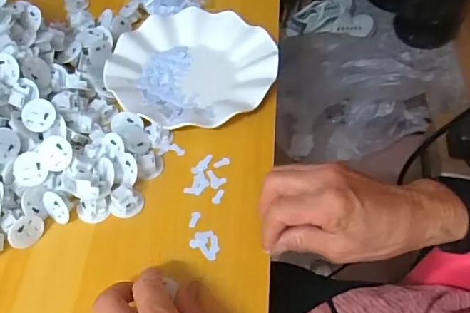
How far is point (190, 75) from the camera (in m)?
0.511
